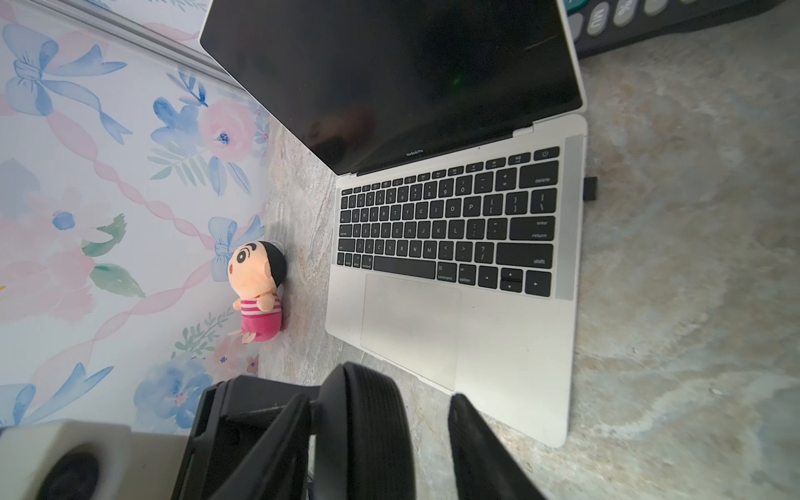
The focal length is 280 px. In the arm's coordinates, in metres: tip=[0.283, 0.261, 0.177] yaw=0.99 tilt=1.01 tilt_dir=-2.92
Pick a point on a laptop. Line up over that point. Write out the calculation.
Laptop: at (516, 346)
Spot straight below the gripper: (384, 409)
Gap right in the image ≈ -0.026 m (measured in the arm's xy plane; from this camera angle, the point appears right of the landing spot)
Gap up in the image ≈ 0.002 m
Image right, in the arm's axes = (cos(yaw), sin(yaw)) = (cos(0.99), sin(0.99)) = (0.549, 0.836)
Image up, in the arm's axes = (-sin(yaw), cos(yaw)) = (-0.836, 0.549)
Move = gap right * image right + gap up * image up = -0.026 * (0.549, 0.836) + 0.002 * (-0.836, 0.549) = (-0.016, -0.021) m
New position = tip + move = (0.283, 0.261) + (-0.016, -0.021) = (0.267, 0.240) m
Length of the move = sqrt((-0.016)^2 + (-0.021)^2) = 0.026 m
Lined up before the move (within 0.02 m)? 0.026 >= 0.02, so no
